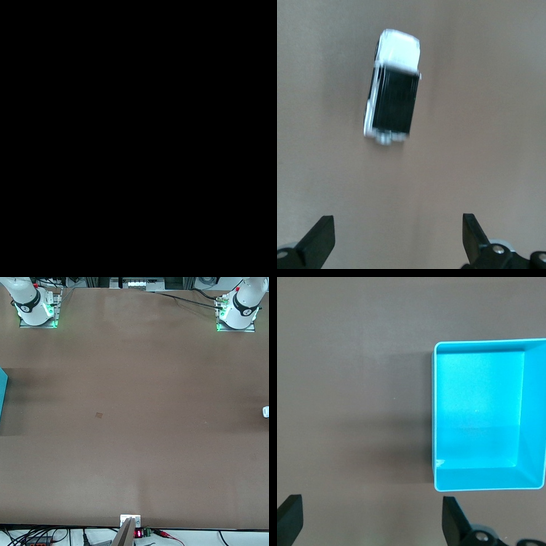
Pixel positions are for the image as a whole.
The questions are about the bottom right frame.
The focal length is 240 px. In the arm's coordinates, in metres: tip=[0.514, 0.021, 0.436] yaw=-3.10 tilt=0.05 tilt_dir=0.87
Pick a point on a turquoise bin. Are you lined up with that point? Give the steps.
Turquoise bin: at (494, 342)
Going straight down, the gripper lands at: (391, 412)
Error right in the picture ≈ 0.206 m
Error up in the picture ≈ 0.153 m
Picture right, in the arm's axes = (cos(yaw), sin(yaw)) = (cos(-3.10), sin(-3.10)) = (-0.999, -0.042)
Picture up, in the arm's axes = (-sin(yaw), cos(yaw)) = (0.042, -0.999)
Move = error right × picture right + error up × picture up = 0.206 × (-0.999, -0.042) + 0.153 × (0.042, -0.999) = (-0.199, -0.161) m
New position = tip + move = (0.514, 0.021) + (-0.199, -0.161) = (0.315, -0.140) m
Distance to move = √((-0.199)² + (-0.161)²) = 0.256 m
Lined up (within 0.02 m)? 0.256 ≥ 0.02, so no
